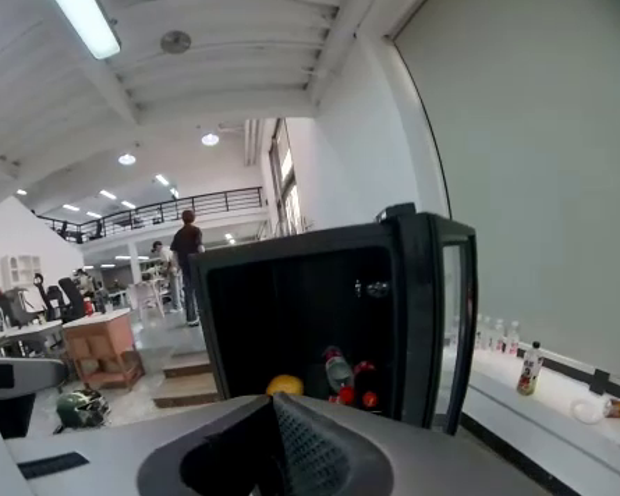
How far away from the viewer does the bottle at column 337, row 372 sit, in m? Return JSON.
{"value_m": 0.50}

